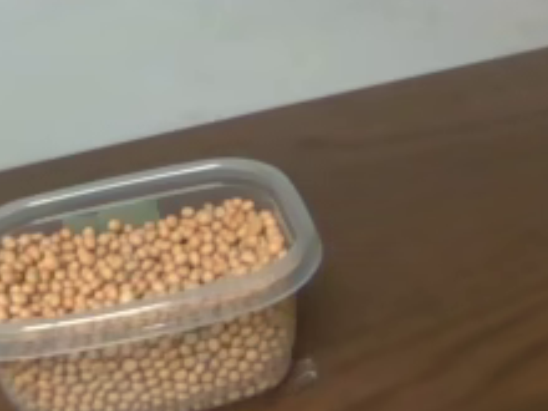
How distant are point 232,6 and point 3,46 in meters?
0.168

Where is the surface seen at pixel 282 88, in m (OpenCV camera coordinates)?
(0.004, -0.090, 0.637)

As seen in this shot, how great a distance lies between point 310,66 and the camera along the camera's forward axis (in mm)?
637

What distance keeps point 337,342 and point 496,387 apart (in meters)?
0.074

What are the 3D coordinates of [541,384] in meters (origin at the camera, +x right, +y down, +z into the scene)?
(0.109, 0.075, 0.348)

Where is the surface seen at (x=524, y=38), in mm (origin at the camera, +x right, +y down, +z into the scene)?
(196, -132, 682)

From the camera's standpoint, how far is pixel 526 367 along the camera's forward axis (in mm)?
359

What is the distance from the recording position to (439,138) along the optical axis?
1.842ft

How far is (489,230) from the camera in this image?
1.504 ft

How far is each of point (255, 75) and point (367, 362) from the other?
312 millimetres

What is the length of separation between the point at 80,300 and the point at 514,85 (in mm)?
403

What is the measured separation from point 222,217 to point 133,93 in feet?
0.813

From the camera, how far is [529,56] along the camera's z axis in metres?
0.672

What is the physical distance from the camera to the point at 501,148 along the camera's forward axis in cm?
54.0

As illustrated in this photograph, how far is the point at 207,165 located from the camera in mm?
398

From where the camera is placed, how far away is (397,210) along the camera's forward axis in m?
0.485

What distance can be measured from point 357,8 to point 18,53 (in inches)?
10.00

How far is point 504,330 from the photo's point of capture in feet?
1.254

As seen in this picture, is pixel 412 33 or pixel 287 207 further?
pixel 412 33
